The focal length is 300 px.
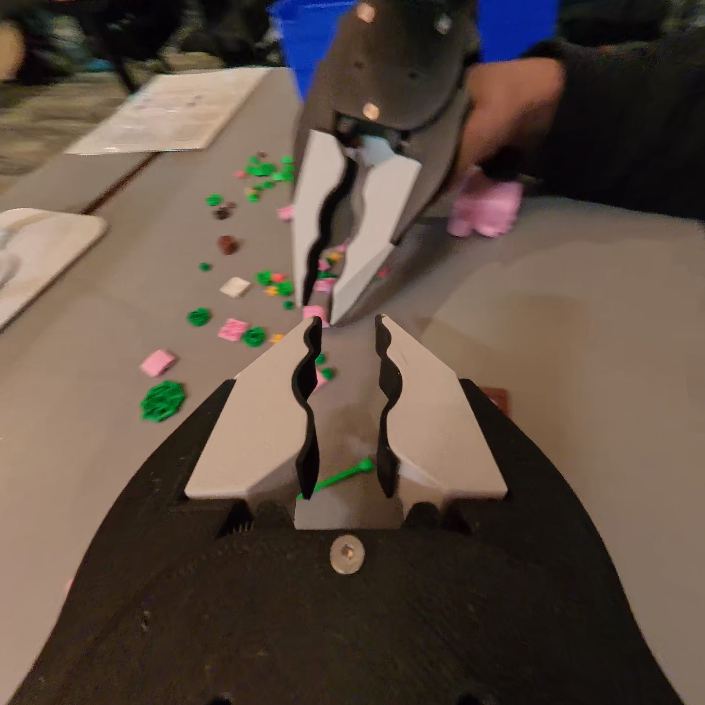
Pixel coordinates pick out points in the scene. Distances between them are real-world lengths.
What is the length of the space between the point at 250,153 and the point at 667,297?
1.439 feet

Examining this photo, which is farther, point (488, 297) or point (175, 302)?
point (175, 302)

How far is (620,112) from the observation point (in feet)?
0.670

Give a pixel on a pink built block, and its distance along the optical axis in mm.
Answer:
(482, 212), 241 mm

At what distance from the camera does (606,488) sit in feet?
0.496

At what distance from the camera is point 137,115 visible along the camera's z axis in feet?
1.547

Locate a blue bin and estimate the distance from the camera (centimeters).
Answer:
(512,26), 28.9 centimeters

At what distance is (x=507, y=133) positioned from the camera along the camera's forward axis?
0.192m

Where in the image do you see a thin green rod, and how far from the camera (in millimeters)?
(335, 476), 163 millimeters

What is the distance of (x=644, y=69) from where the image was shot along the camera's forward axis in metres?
0.197

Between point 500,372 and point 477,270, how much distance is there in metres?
0.091

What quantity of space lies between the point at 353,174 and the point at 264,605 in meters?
0.194

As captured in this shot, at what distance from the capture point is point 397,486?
7.6cm

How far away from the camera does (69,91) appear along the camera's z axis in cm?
287.7

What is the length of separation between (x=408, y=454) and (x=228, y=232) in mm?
298

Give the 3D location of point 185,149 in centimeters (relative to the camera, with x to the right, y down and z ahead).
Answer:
(-22.1, -26.9, 39.2)

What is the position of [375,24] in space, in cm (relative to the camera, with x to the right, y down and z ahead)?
(1.1, -15.6, 14.0)

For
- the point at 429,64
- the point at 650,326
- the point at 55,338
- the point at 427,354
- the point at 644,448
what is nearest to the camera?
the point at 427,354

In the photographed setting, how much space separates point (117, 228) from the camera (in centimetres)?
31.6

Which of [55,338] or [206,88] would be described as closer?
[55,338]
